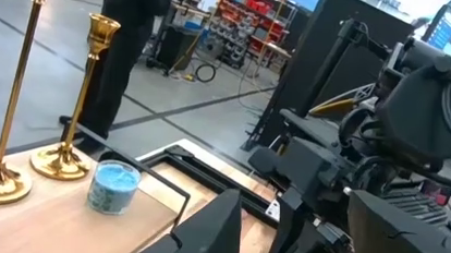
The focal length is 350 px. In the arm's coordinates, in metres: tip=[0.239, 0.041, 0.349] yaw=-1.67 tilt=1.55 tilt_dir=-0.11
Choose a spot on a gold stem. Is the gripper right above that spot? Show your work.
Gold stem: at (5, 137)
Where the gripper would land: below the image
Gap right in the image ~ -0.217 m
Gap up in the image ~ 0.234 m
Image right, in the arm's axes = (cos(yaw), sin(yaw)) = (cos(-1.67), sin(-1.67)) = (-0.099, -0.995)
Image up, in the arm's axes = (-sin(yaw), cos(yaw)) = (0.995, -0.099)
Move = gap right * image right + gap up * image up = -0.217 * (-0.099, -0.995) + 0.234 * (0.995, -0.099) = (0.254, 0.193) m
Target = tip + move = (0.239, 0.041) + (0.254, 0.193) = (0.493, 0.234) m
Distance to move = sqrt(0.254**2 + 0.193**2) = 0.319 m
Lined up (within 0.02 m)? 0.319 >= 0.02, so no
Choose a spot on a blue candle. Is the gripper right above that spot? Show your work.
Blue candle: at (117, 177)
Where the gripper would land: below the image
Gap right in the image ~ -0.113 m
Gap up in the image ~ 0.282 m
Image right, in the arm's axes = (cos(yaw), sin(yaw)) = (cos(-1.67), sin(-1.67)) = (-0.099, -0.995)
Image up, in the arm's axes = (-sin(yaw), cos(yaw)) = (0.995, -0.099)
Move = gap right * image right + gap up * image up = -0.113 * (-0.099, -0.995) + 0.282 * (0.995, -0.099) = (0.292, 0.085) m
Target = tip + move = (0.239, 0.041) + (0.292, 0.085) = (0.531, 0.126) m
Distance to move = sqrt(0.292**2 + 0.085**2) = 0.304 m
Lined up (within 0.02 m)? 0.304 >= 0.02, so no
